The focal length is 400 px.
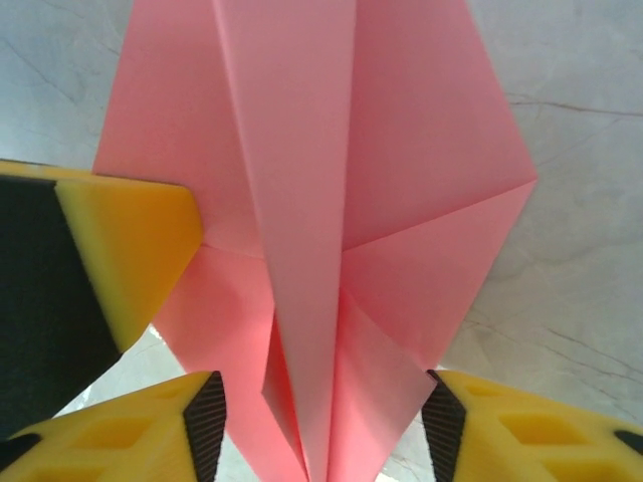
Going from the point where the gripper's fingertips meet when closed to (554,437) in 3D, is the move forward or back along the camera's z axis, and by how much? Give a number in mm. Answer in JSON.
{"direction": "back", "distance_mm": 26}

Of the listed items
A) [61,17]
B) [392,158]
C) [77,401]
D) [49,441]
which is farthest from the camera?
[77,401]

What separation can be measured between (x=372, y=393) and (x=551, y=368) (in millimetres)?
43

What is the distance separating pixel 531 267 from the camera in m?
0.09

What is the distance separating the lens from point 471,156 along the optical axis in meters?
0.09

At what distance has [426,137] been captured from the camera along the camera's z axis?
0.09 metres

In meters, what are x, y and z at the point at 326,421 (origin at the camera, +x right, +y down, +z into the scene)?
(0.002, 0.044, 0.097)

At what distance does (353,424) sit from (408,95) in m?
0.08

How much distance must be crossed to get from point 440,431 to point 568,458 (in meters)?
0.03

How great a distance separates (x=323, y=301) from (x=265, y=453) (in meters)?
0.07

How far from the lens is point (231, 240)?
0.344 feet

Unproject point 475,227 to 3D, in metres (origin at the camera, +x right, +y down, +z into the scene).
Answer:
(0.036, -0.003, 0.089)

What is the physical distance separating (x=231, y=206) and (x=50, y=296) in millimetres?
45

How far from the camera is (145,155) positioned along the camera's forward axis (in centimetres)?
10.2

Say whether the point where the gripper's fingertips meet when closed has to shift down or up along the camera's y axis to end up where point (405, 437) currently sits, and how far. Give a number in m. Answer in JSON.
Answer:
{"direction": "down", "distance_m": 0.021}

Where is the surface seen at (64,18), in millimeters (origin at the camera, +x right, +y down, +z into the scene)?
(-83, -74, 129)

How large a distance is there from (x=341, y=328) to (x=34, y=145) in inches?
5.51

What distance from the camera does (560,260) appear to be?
87mm

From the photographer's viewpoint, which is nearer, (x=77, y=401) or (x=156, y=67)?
(x=156, y=67)

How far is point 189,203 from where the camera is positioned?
0.10 meters

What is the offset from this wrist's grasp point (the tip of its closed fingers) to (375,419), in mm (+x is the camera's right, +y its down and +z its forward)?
(13, 8, 4)

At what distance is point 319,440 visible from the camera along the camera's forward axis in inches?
3.91

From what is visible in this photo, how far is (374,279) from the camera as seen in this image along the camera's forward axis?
9.4 centimetres

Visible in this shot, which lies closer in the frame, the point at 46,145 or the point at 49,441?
the point at 49,441

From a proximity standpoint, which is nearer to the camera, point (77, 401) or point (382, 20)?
point (382, 20)

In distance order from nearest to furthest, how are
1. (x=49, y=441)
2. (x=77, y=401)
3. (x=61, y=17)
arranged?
1. (x=49, y=441)
2. (x=61, y=17)
3. (x=77, y=401)

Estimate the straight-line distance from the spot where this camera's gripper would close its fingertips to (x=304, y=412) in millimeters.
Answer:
7
